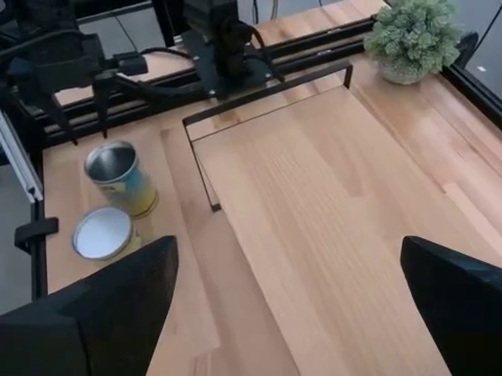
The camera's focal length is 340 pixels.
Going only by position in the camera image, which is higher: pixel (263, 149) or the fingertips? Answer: pixel (263, 149)
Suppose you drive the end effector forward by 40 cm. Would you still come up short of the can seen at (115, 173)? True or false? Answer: false
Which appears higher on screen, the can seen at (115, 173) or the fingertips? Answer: the can seen at (115, 173)
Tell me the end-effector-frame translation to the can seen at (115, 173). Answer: left by 20.0 cm, then down by 7.7 cm, then forward by 31.9 cm
